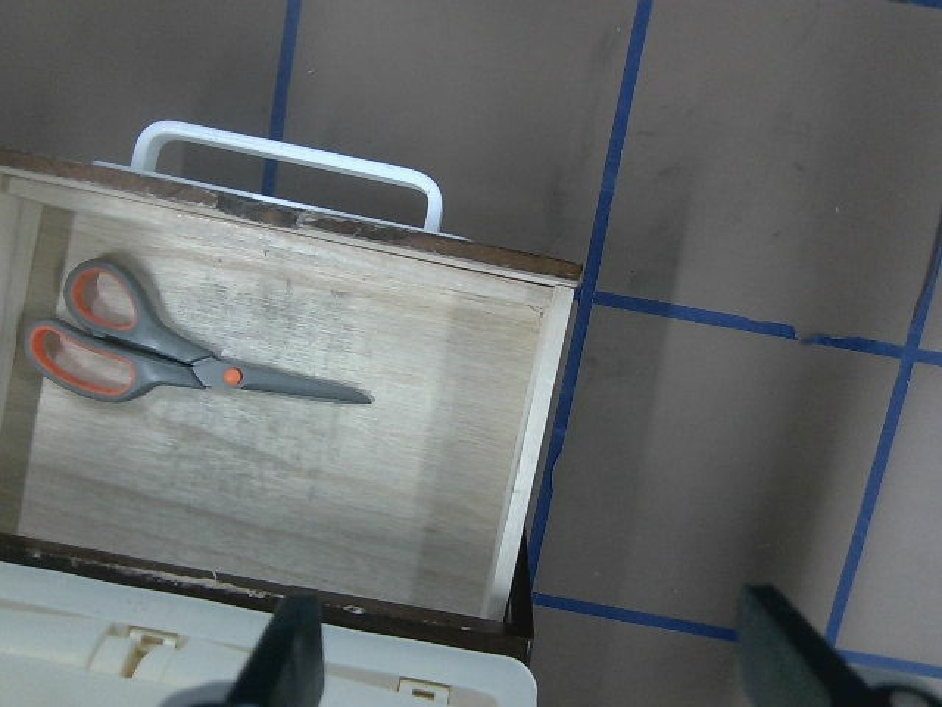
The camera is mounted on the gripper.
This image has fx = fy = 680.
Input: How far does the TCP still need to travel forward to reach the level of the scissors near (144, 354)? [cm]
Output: Around 23 cm forward.
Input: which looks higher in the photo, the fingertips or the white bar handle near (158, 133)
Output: The white bar handle near (158, 133) is higher in the photo.
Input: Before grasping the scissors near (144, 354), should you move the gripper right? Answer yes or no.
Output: No
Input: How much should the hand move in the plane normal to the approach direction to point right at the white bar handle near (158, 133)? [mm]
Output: Aligning the claw with the white bar handle near (158, 133) in the gripper's own frame takes 179 mm to the left and 153 mm up.
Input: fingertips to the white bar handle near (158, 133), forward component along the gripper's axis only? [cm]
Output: About 21 cm, forward only.
